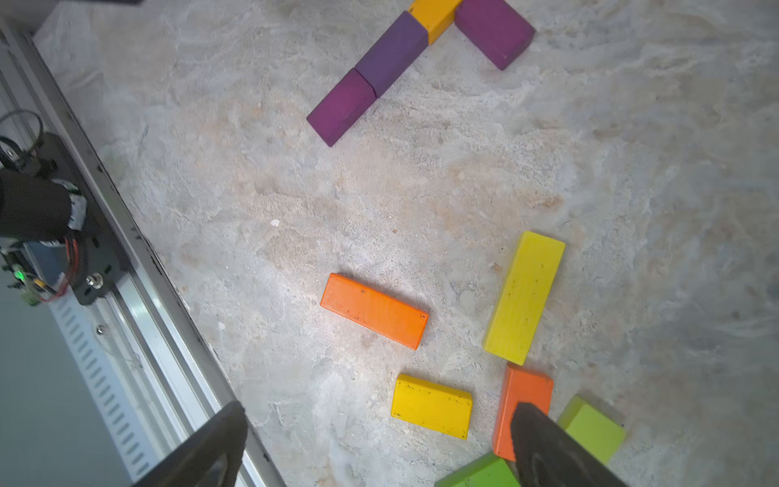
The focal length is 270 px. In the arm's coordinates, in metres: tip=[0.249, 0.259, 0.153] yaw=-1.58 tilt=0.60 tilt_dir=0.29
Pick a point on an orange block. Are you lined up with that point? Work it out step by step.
Orange block: at (363, 305)
Spot straight below the gripper: (410, 344)
Offset right in the picture ≈ -0.039 m
Offset up in the picture ≈ 0.029 m
Picture right, in the arm's axes = (cos(yaw), sin(yaw)) = (cos(-1.58), sin(-1.58)) = (-0.009, -1.000)
Picture up, in the arm's axes = (-sin(yaw), cos(yaw)) = (1.000, -0.009)
Move = offset right × picture right + offset up × picture up = -0.039 × (-0.009, -1.000) + 0.029 × (1.000, -0.009) = (0.029, 0.039) m
Goal = tip + move = (0.249, 0.259) + (0.029, 0.039) = (0.278, 0.298) m
Distance to move = √(0.029² + 0.039²) = 0.049 m
Lined up (within 0.02 m)? 0.049 ≥ 0.02, so no
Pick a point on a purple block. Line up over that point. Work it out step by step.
Purple block: at (401, 44)
Spot straight below the gripper: (410, 344)
Offset right in the picture ≈ -0.006 m
Offset up in the picture ≈ 0.239 m
Picture right, in the arm's axes = (cos(yaw), sin(yaw)) = (cos(-1.58), sin(-1.58)) = (-0.009, -1.000)
Picture up, in the arm's axes = (-sin(yaw), cos(yaw)) = (1.000, -0.009)
Move = offset right × picture right + offset up × picture up = -0.006 × (-0.009, -1.000) + 0.239 × (1.000, -0.009) = (0.239, 0.004) m
Goal = tip + move = (0.249, 0.259) + (0.239, 0.004) = (0.488, 0.263) m
Distance to move = √(0.239² + 0.004²) = 0.239 m
Lined up to begin with (within 0.02 m)? 0.239 ≥ 0.02, so no
